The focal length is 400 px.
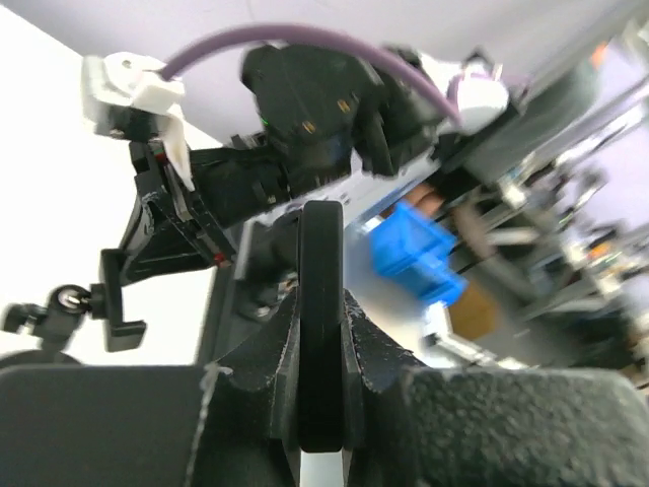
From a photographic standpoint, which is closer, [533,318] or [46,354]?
[46,354]

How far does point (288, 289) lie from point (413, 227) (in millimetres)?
441

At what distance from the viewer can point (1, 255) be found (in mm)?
426

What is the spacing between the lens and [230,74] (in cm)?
73.3

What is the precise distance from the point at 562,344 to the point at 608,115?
2271mm

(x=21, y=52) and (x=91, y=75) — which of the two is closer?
(x=91, y=75)

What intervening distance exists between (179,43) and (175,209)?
1.867 feet

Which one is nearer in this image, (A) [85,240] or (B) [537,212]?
(A) [85,240]

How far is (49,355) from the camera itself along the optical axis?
0.306 metres

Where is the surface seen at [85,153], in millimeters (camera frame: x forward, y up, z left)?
(563, 138, 345)

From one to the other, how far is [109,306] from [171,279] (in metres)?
0.274

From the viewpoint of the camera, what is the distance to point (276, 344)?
0.091 metres

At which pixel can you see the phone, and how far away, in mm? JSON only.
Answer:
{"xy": [321, 244], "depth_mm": 115}

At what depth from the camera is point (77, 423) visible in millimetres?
31

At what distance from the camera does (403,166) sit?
11.90 inches

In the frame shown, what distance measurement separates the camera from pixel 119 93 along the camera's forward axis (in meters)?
0.197

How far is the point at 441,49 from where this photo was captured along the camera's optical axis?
0.707m

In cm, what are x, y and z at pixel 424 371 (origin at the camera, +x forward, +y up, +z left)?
(3.4, -1.0, -0.8)
